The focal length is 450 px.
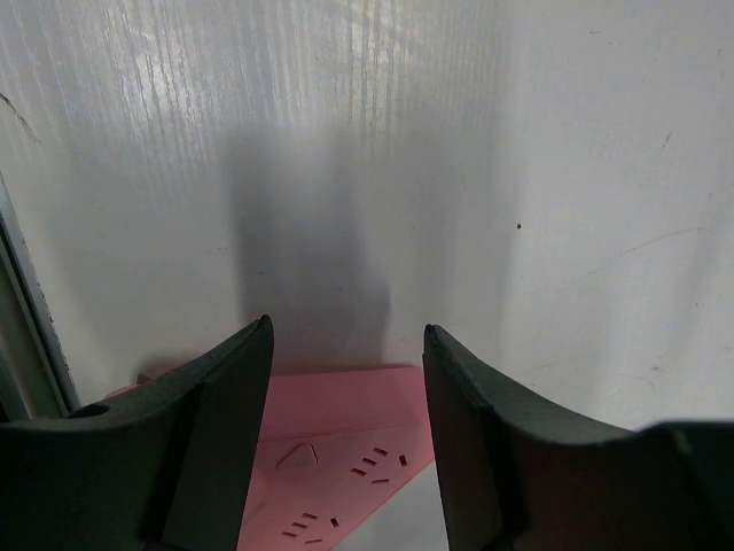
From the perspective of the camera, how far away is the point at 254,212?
0.538ft

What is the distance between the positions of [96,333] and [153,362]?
0.024m

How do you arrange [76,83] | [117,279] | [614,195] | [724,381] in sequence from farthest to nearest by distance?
1. [724,381]
2. [614,195]
3. [117,279]
4. [76,83]

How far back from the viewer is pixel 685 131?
180mm

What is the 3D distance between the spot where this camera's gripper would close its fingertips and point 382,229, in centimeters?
4.7

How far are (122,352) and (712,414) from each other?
30.7cm

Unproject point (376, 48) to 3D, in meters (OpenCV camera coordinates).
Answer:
(0.004, -0.077, 0.149)

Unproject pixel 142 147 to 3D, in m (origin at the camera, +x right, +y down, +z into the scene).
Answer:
(-0.074, -0.044, 0.149)

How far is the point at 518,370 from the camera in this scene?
0.705ft

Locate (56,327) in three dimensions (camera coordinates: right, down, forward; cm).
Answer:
(-11.7, 1.9, 16.8)

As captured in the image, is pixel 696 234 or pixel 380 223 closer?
pixel 380 223

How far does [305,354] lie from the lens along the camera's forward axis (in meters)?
0.191

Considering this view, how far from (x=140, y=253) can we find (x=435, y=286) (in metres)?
0.115

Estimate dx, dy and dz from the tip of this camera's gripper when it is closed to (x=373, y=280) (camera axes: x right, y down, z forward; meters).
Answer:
(0.009, -0.017, 0.034)

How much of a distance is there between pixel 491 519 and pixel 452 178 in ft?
0.416

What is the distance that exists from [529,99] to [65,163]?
0.163m

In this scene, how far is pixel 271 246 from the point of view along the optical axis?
6.69 inches

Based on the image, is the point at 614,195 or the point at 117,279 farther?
the point at 614,195

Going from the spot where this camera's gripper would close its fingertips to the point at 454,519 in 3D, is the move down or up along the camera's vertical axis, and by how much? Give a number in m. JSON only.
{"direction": "down", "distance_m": 0.036}

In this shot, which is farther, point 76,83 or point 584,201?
point 584,201

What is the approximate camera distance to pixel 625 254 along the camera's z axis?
199 millimetres

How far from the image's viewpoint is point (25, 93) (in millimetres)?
137

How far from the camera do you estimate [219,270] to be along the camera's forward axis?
170 mm

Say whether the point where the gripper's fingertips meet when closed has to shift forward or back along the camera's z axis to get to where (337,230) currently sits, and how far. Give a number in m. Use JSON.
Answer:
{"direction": "forward", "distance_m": 0.023}

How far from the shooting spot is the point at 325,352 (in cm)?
19.2

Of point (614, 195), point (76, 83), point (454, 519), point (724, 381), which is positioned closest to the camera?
point (454, 519)

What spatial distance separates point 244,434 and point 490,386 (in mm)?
65
